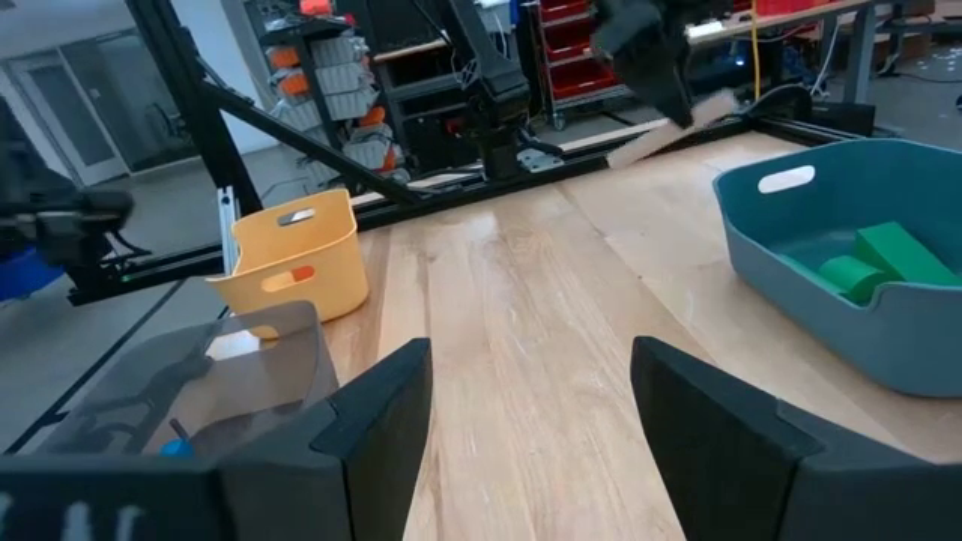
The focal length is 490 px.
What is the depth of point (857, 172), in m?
0.379
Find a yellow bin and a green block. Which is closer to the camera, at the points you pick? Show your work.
Yellow bin: pixel (298, 262), depth: about 43.0 cm
Green block: pixel (890, 248), depth: about 33.6 cm
Compare the depths: 33.6 < 43.0
Answer: green block
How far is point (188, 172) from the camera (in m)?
4.983
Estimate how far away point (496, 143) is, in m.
0.663
